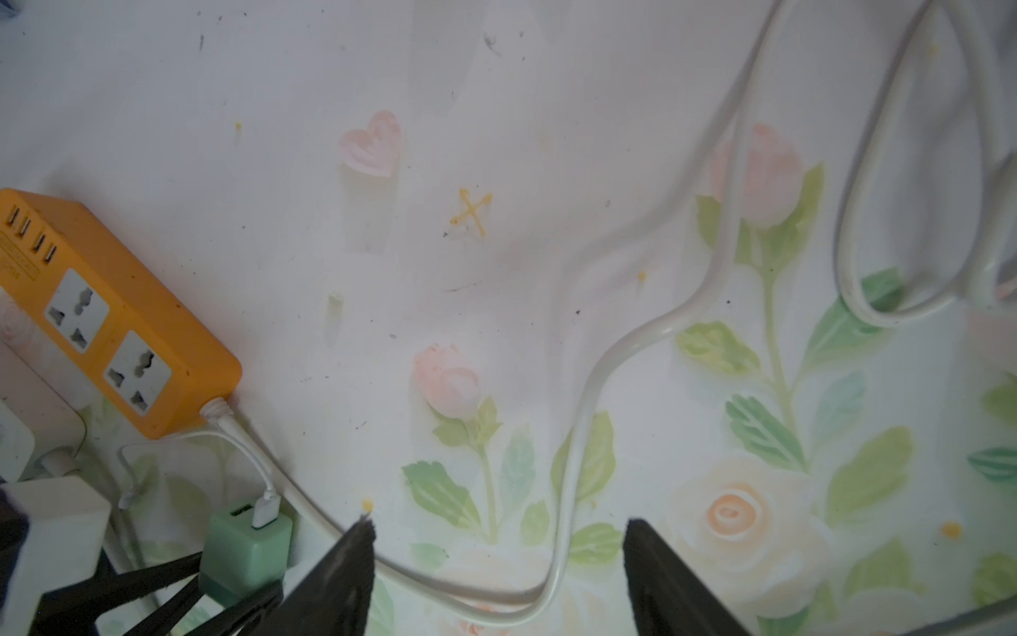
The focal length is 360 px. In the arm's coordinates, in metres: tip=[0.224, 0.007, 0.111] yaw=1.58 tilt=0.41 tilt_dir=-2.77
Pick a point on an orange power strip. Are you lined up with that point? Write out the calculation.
Orange power strip: pixel (86, 290)
Spot straight below the gripper: (530, 412)
Offset right in the image ≈ -0.250 m
Offset up in the image ≈ 0.062 m
Image right, in the arm's axes = (cos(yaw), sin(yaw)) = (cos(1.58), sin(1.58)) = (-0.009, 1.000)
Image up, in the arm's axes = (-sin(yaw), cos(yaw)) = (-1.000, -0.009)
Move = offset right × image right + offset up × image up = -0.250 × (-0.009, 1.000) + 0.062 × (-1.000, -0.009) = (-0.060, -0.251) m
New position = tip + move = (0.224, 0.007) + (-0.060, -0.251) = (0.164, -0.244) m
Distance to move = √((-0.060)² + (-0.251)²) = 0.258 m
Lined up (within 0.02 m)? 0.258 ≥ 0.02, so no
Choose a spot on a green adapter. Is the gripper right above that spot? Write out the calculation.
Green adapter: pixel (245, 555)
Spot straight below the gripper: (530, 412)
Offset right in the image ≈ -0.155 m
Offset up in the image ≈ -0.075 m
Image right, in the arm's axes = (cos(yaw), sin(yaw)) = (cos(1.58), sin(1.58)) = (-0.009, 1.000)
Image up, in the arm's axes = (-sin(yaw), cos(yaw)) = (-1.000, -0.009)
Move = offset right × image right + offset up × image up = -0.155 × (-0.009, 1.000) + (-0.075) × (-1.000, -0.009) = (0.076, -0.154) m
New position = tip + move = (0.224, 0.007) + (0.076, -0.154) = (0.300, -0.147) m
Distance to move = √(0.076² + (-0.154)²) = 0.172 m
Lined up (within 0.02 m)? 0.172 ≥ 0.02, so no
